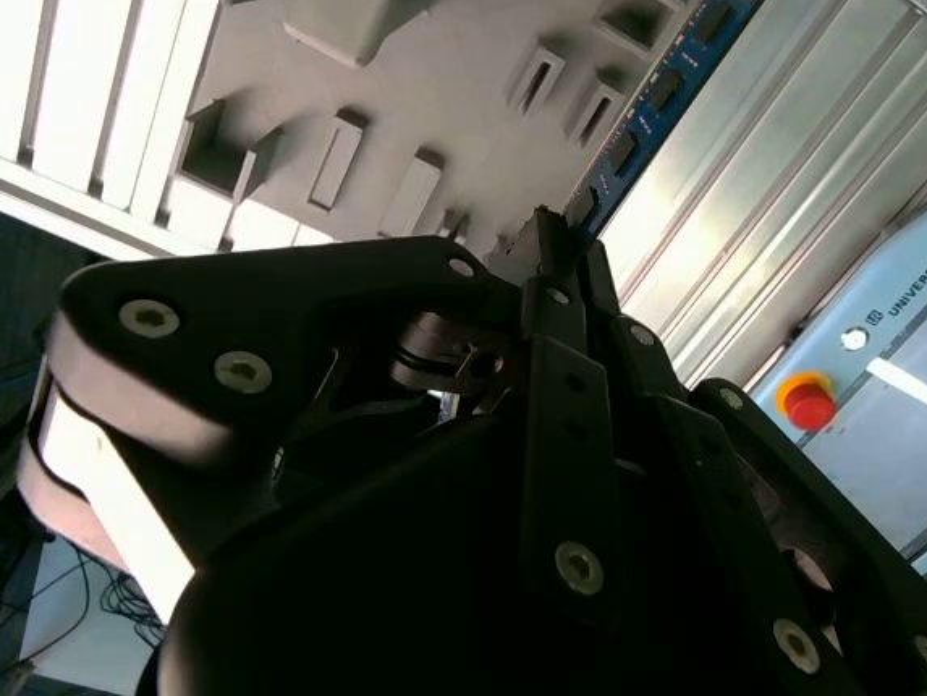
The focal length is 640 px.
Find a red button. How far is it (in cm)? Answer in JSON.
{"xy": [811, 405], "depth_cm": 39.6}
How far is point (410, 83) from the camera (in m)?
0.343
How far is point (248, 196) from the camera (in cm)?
34.6
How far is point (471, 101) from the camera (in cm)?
34.8
